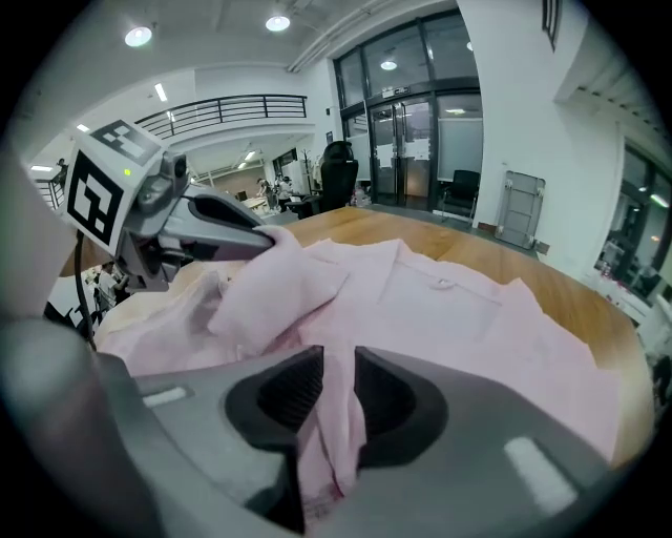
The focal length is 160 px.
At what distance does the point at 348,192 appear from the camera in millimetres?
1369

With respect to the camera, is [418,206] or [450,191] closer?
[450,191]

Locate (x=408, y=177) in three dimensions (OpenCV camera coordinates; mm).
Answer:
(1651, -2113, 3155)

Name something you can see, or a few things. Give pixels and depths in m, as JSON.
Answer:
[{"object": "small button", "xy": [443, 281], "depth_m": 0.204}]

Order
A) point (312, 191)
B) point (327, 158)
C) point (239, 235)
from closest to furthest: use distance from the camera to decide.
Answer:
1. point (239, 235)
2. point (327, 158)
3. point (312, 191)

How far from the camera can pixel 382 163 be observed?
136.09 inches

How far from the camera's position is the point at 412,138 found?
2.629 metres

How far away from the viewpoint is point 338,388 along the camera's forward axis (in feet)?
0.361

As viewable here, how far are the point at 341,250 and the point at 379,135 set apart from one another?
173.10 inches

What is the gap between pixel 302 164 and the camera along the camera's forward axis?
14.596 ft

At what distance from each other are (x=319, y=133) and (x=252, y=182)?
317.4cm

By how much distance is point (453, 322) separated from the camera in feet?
0.486

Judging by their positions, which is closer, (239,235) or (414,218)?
(239,235)

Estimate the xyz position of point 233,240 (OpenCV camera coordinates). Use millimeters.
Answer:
(-92, -26, 125)

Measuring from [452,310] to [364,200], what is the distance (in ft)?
14.620

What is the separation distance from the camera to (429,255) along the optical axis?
271 mm

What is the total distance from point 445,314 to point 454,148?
3738 mm

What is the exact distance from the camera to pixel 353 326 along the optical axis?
0.528ft
